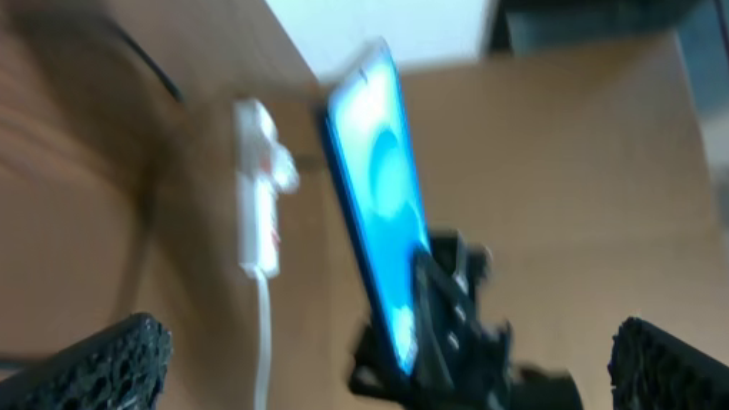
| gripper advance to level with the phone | 4.4 inches |
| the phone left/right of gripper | left |
